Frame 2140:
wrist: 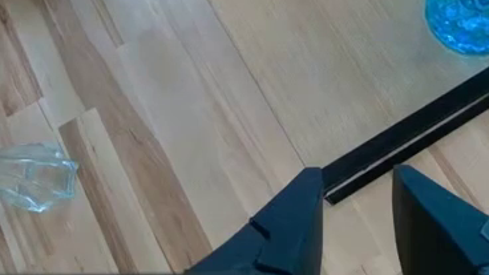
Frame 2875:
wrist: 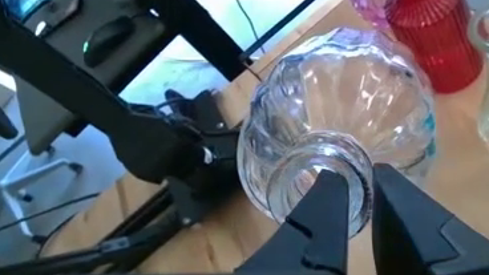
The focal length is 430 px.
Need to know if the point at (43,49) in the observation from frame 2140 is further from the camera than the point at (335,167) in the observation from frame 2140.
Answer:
yes
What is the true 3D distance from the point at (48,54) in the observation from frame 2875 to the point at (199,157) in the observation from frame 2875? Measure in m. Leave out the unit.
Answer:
0.223
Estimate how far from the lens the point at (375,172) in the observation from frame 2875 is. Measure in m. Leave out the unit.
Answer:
0.098
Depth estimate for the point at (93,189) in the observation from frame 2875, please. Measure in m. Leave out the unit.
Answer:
2.335
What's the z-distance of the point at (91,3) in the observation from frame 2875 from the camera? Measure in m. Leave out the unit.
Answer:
1.079
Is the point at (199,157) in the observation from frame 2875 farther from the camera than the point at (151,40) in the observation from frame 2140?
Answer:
yes
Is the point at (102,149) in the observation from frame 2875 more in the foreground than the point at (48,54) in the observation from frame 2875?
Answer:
no
